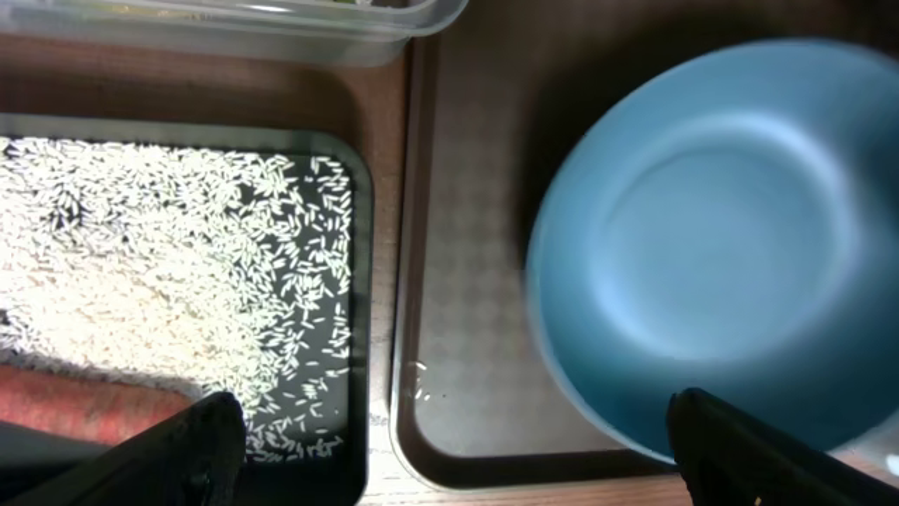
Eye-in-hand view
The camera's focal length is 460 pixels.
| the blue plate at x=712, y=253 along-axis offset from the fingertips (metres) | 0.18 |
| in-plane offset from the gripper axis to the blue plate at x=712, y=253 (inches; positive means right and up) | (6, -2) |
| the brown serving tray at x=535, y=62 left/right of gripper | right |
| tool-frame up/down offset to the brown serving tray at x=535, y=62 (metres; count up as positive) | 0.06 |
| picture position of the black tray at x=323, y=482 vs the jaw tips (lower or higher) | lower |
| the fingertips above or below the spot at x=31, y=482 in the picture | above |
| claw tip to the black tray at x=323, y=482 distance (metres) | 0.19 |
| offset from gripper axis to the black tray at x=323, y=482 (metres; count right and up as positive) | (-0.07, -0.15) |
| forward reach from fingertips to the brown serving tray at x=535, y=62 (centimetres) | 19 |
